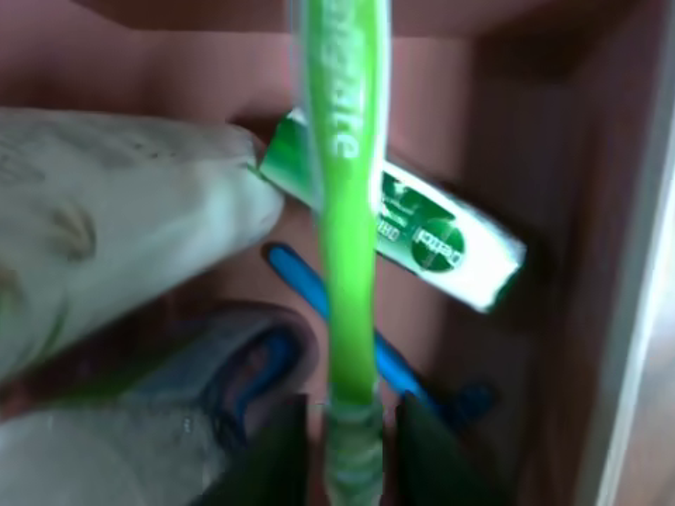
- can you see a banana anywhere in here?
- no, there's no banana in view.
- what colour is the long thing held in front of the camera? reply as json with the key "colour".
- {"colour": "green"}
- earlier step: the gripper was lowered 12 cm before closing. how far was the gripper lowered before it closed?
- 12 cm
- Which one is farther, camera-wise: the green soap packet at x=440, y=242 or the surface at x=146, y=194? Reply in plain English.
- From the camera's viewpoint, the farther of the green soap packet at x=440, y=242 and the surface at x=146, y=194 is the green soap packet at x=440, y=242.
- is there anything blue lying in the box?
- yes, there's a thin blue item lying at the bottom of the box.
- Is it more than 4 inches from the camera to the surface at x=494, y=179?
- yes
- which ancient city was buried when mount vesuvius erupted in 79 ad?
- pompeii was buried by the eruption.
